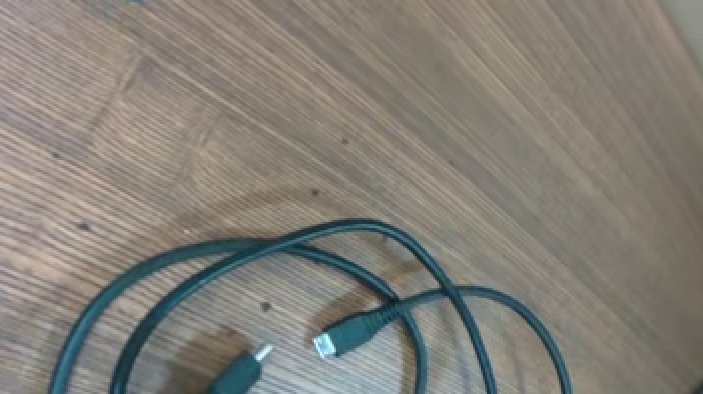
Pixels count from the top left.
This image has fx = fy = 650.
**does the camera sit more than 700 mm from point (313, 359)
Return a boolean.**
false

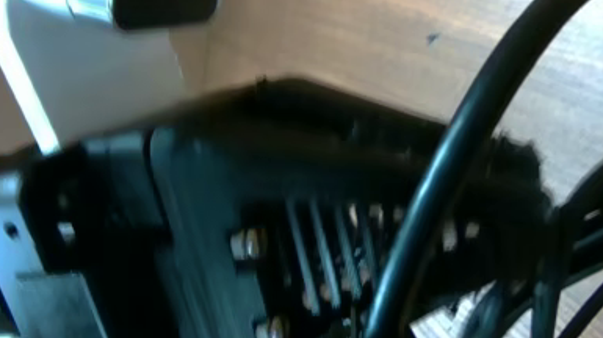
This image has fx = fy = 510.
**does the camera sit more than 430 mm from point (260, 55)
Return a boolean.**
true

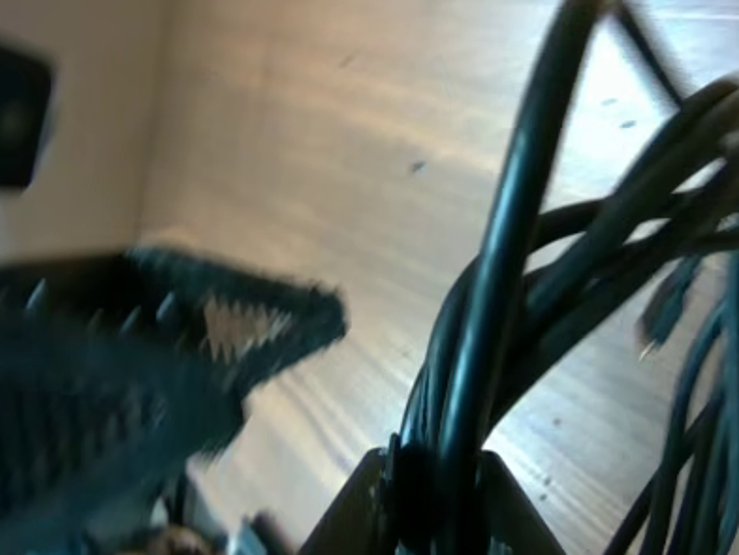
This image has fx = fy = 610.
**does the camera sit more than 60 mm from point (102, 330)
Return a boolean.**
true

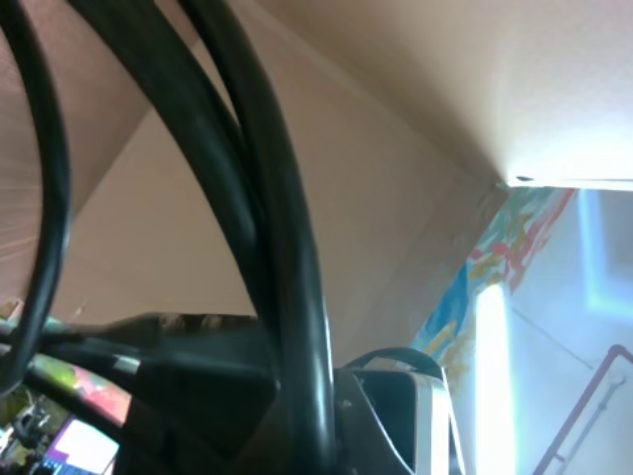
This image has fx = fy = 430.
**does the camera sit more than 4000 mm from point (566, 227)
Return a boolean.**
false

